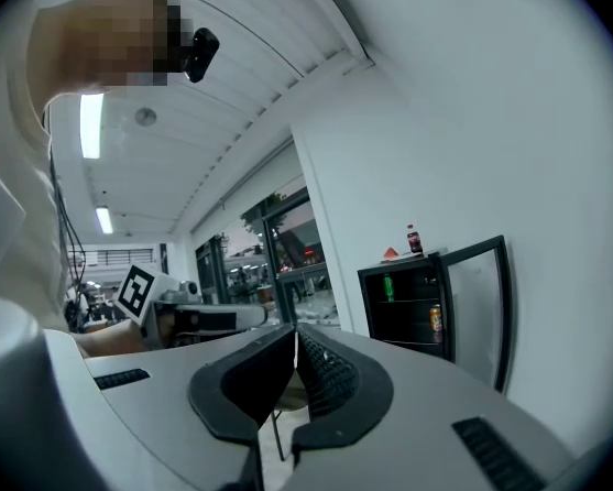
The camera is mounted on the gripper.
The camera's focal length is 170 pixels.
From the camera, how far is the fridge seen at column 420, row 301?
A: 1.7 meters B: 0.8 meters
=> B
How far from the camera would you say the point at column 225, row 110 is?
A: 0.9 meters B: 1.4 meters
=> B
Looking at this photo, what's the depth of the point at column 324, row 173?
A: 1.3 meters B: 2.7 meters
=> A
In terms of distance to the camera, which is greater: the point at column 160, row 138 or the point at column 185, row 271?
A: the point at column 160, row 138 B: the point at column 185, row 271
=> B
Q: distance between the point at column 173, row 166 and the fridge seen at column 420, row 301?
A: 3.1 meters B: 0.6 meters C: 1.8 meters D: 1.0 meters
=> A
